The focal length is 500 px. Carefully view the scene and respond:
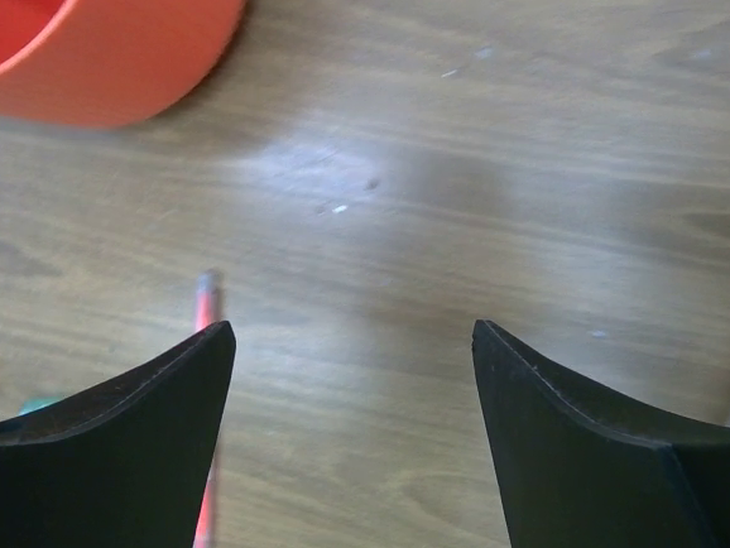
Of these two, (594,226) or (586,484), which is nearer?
(586,484)

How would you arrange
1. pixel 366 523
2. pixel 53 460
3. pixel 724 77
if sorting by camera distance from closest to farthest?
pixel 53 460 < pixel 724 77 < pixel 366 523

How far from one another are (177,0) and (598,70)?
6.17 inches

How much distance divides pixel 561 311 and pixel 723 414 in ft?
0.247

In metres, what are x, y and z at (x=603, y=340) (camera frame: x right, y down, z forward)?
(0.098, 0.027, 0.203)

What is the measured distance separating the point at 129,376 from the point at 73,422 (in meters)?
0.024

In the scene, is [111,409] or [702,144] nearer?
[111,409]

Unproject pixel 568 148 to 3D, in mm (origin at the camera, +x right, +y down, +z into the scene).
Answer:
(82, -51, 197)

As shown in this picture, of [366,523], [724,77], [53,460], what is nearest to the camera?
[53,460]

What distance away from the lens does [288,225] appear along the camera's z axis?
0.743 feet

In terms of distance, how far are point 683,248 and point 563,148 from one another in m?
0.061

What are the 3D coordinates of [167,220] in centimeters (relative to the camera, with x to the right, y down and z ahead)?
(-9.5, -2.6, 24.0)

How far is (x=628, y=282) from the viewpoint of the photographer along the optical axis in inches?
7.81

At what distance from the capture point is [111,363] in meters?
0.256

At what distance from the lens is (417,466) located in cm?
22.7

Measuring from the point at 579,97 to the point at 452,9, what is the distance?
0.206ft

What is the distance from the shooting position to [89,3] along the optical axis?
0.133m

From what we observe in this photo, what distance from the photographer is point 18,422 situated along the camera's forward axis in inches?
3.11

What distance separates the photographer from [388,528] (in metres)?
0.234

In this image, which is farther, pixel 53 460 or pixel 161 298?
pixel 161 298

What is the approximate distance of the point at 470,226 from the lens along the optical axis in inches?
8.24

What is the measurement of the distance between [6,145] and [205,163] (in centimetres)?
11.3

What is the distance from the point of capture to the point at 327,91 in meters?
0.215
